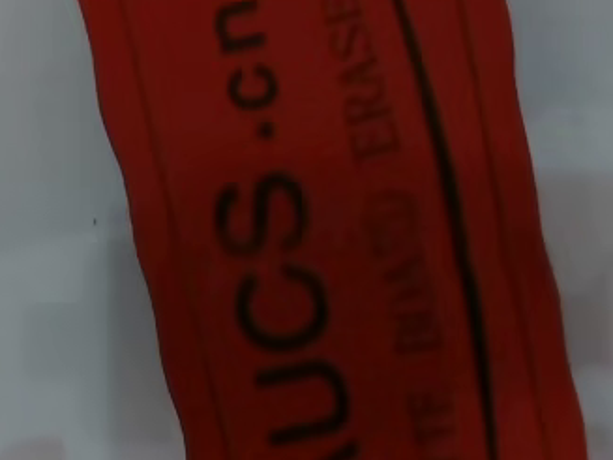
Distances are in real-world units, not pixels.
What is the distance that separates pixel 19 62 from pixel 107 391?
0.173 ft

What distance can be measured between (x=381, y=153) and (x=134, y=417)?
0.198 ft

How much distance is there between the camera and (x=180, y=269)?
0.522 feet

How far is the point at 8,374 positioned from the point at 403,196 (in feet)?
0.230

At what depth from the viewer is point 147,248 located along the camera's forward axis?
0.159 meters

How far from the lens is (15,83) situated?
0.577 feet

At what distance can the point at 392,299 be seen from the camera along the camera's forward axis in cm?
15.9

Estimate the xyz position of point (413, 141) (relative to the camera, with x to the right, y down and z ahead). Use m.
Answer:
(0.015, -0.012, 0.157)

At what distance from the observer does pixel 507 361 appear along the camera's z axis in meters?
0.160

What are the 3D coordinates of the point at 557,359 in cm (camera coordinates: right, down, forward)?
(3.5, 1.8, 16.1)

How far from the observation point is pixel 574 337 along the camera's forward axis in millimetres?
181

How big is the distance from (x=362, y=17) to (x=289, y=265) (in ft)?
0.116

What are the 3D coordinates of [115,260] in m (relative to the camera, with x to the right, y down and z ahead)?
(-0.030, 0.005, 0.179)

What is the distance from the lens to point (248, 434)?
161 millimetres

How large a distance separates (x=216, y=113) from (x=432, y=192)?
0.032 metres

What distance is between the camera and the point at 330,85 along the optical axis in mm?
156

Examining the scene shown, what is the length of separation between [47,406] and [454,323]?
6.7cm

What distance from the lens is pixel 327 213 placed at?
0.519 feet
